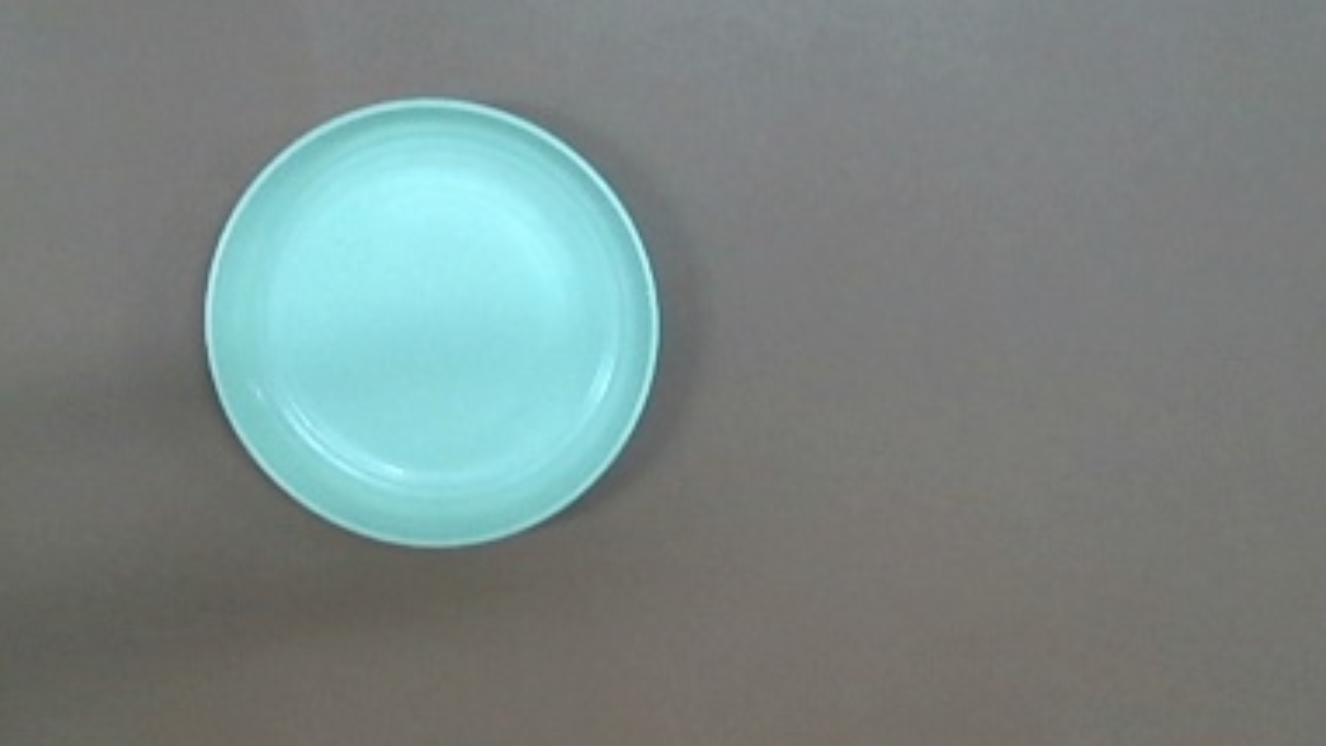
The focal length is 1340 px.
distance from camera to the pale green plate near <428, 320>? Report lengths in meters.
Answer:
Around 0.60m.
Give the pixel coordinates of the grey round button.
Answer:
I can't answer that: there isn't a grey round button in the photo.
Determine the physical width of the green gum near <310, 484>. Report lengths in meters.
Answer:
I can't see the green gum here.
